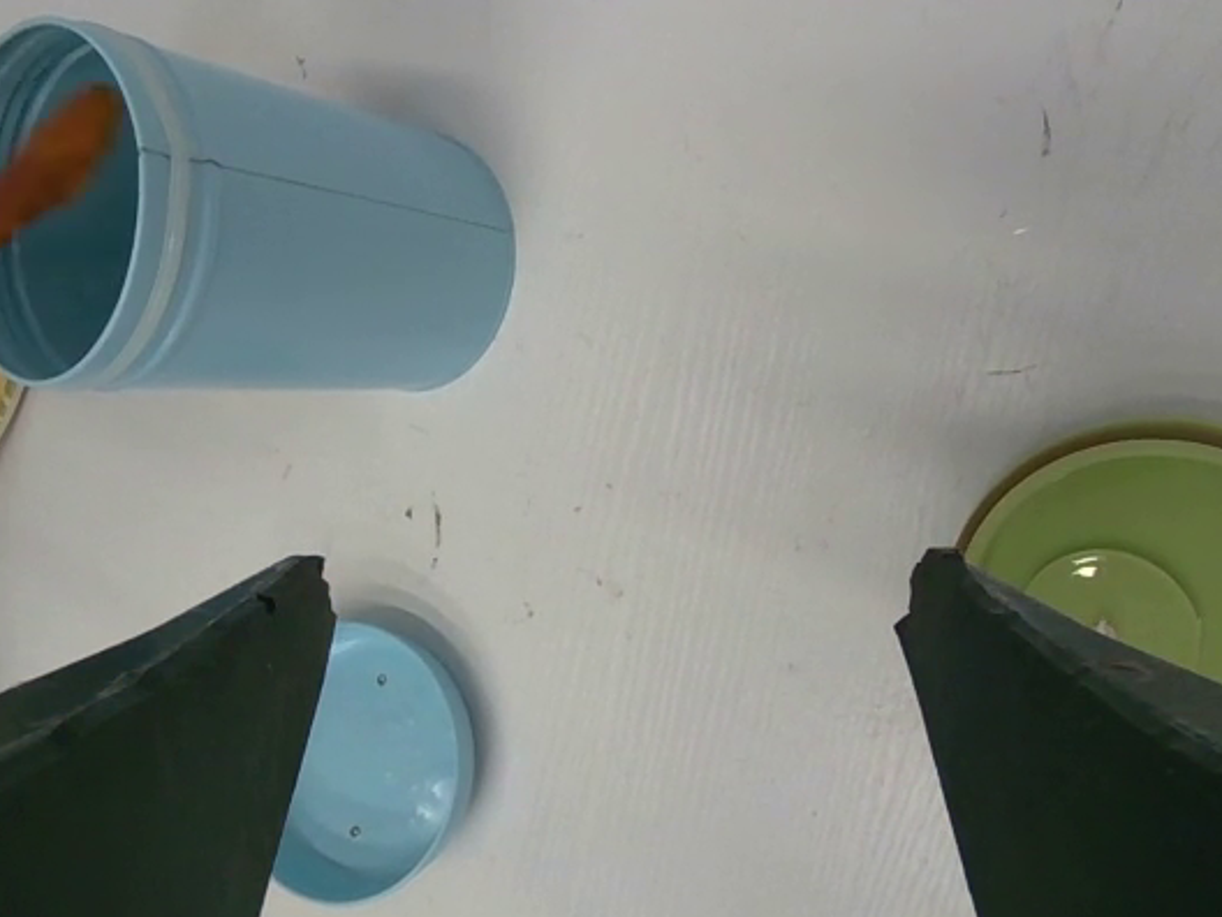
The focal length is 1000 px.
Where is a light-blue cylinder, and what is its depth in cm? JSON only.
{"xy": [278, 253], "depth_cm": 29.2}
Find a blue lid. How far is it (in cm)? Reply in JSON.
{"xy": [387, 763], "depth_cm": 42.2}
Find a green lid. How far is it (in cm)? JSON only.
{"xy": [1165, 526], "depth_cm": 26.4}
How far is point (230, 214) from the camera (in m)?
0.274
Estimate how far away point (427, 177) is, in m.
0.349
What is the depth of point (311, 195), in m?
0.298
